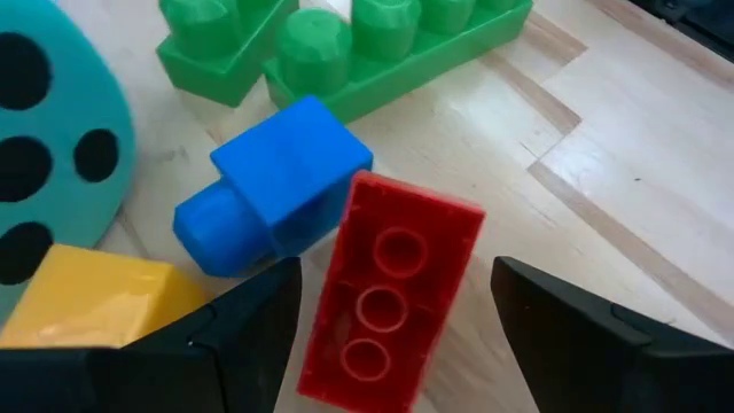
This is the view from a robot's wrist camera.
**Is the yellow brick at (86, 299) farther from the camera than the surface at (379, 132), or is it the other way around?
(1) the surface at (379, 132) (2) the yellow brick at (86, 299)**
(1) the surface at (379, 132)

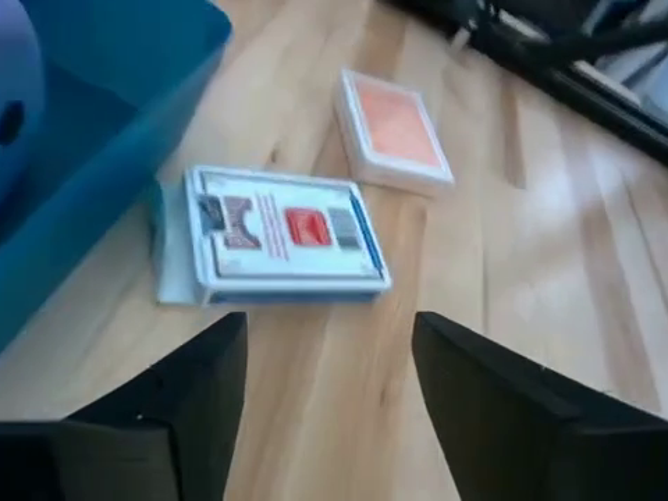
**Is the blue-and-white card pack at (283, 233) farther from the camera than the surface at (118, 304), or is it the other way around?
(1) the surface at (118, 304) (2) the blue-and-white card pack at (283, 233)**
(2) the blue-and-white card pack at (283, 233)

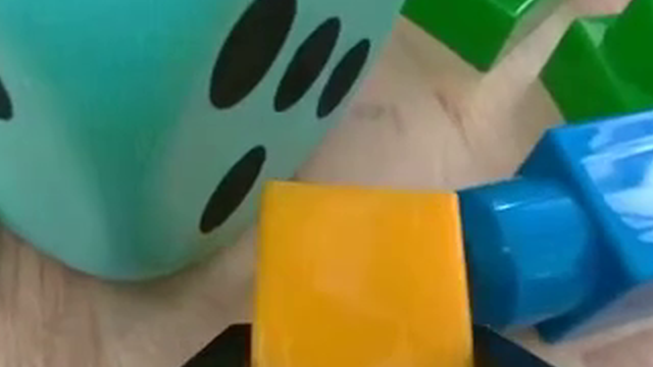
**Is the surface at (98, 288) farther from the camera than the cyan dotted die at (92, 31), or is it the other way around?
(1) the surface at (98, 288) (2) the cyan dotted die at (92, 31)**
(1) the surface at (98, 288)

